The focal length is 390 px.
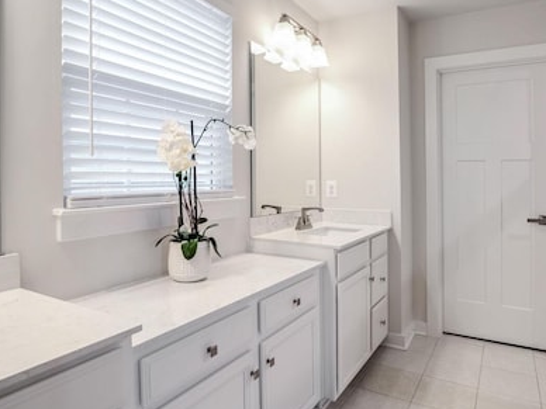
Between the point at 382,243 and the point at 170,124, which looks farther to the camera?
the point at 382,243

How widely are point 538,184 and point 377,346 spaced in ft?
5.08

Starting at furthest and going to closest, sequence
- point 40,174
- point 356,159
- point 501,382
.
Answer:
1. point 356,159
2. point 501,382
3. point 40,174

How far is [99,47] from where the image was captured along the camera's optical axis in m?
1.49

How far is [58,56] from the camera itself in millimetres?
1351

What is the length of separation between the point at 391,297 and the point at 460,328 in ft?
2.17

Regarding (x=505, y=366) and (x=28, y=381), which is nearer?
(x=28, y=381)

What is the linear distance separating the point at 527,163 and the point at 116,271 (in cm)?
263

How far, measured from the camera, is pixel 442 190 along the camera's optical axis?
290cm

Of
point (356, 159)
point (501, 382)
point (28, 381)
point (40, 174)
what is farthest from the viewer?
point (356, 159)

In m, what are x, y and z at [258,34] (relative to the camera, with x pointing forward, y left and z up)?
(2.29, 0.08, 0.98)

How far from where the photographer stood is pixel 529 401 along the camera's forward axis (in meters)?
2.03

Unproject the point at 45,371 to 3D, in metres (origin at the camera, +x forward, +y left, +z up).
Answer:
(0.77, 0.42, -0.32)

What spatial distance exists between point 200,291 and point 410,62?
2.45 m

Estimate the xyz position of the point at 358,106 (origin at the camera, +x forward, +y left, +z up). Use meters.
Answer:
(2.79, -0.62, 0.70)

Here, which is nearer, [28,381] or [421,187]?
[28,381]

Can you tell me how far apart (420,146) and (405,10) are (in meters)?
0.97

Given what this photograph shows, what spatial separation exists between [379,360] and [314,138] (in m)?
1.60

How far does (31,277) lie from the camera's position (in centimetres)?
130

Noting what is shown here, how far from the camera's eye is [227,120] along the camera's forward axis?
2.06 meters

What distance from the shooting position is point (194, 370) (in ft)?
3.82

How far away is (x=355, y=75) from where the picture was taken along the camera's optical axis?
2.80 m

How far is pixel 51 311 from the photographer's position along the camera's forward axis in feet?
3.41
